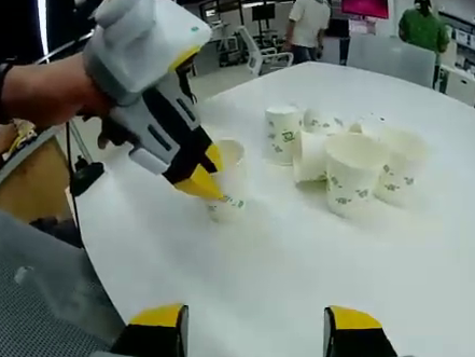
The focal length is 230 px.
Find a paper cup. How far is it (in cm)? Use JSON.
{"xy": [225, 209], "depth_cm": 26.4}
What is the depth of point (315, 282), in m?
0.208
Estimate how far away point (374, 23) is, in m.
1.740
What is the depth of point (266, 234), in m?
0.259
